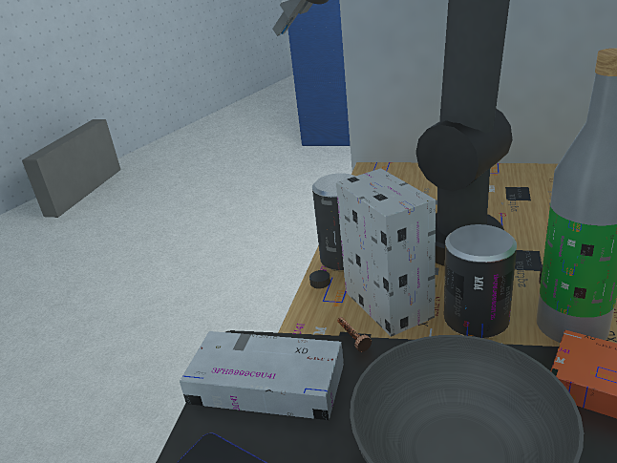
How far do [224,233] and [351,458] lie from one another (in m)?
1.842

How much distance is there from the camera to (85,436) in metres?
1.431

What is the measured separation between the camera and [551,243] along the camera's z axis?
0.561 metres

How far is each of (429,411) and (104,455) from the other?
1.114 meters

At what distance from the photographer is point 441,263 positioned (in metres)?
0.741

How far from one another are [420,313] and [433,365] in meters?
0.104

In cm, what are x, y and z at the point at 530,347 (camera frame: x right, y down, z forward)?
(24.0, 12.6, 59.3)

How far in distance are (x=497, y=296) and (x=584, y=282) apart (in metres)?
0.085

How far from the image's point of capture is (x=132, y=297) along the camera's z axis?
195.7cm

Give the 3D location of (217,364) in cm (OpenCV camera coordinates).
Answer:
(-9.5, 13.8, 57.5)

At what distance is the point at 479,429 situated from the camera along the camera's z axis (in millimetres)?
505

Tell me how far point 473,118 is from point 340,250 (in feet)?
0.779

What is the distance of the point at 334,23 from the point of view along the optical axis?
267.7cm

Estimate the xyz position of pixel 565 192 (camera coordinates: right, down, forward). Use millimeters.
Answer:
(245, -37, 521)

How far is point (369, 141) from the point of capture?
1056 mm

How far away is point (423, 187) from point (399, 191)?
37.2 centimetres

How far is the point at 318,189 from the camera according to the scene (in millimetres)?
712

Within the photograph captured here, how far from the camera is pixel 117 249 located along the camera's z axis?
2.266 metres
